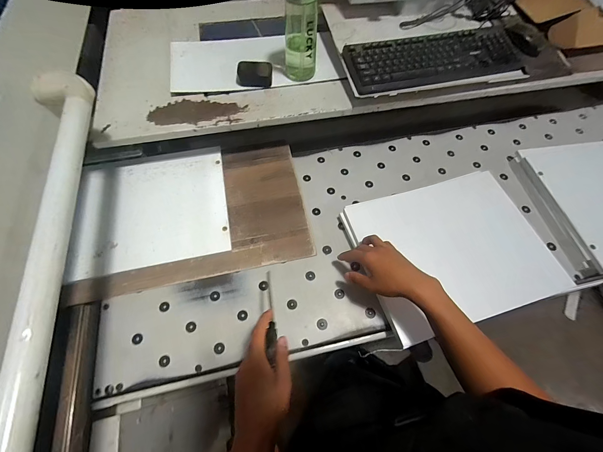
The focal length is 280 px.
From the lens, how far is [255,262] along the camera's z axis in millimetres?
591

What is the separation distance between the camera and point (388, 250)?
1.642 feet

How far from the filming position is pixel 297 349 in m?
0.52

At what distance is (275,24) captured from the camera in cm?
77.7

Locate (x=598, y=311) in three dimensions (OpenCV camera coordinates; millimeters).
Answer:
(1435, 413, 1329)

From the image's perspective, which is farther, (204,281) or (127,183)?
(127,183)

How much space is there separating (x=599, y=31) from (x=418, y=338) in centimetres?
89.8

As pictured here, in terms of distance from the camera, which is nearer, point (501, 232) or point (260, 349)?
point (260, 349)

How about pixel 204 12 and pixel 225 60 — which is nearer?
pixel 225 60

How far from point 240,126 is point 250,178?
12.3cm

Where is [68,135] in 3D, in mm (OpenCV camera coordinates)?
(-331, -129, 392)

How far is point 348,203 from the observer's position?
665 mm

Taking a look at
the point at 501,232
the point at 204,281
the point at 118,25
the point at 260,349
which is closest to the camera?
the point at 260,349

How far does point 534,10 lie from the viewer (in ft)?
2.40

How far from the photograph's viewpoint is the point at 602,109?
2.628 ft

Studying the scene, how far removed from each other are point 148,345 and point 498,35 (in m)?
1.06

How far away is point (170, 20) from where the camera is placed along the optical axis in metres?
0.74

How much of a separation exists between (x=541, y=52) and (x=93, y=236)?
1160 millimetres

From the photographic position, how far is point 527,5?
746 millimetres

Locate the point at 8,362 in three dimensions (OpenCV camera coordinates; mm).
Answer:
(-288, 134, 270)

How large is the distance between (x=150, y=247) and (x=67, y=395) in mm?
291

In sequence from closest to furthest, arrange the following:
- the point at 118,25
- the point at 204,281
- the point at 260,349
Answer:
the point at 260,349
the point at 204,281
the point at 118,25

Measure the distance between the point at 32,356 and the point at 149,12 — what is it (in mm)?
886
